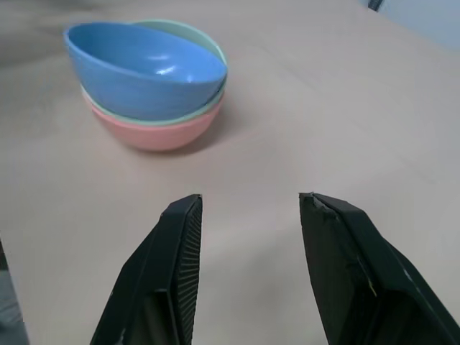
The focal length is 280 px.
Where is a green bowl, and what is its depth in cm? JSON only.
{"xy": [180, 29], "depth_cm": 30.4}
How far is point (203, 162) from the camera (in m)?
0.278
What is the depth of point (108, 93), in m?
0.213
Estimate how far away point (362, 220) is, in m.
0.070
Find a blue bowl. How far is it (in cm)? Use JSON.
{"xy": [131, 80], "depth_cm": 20.0}
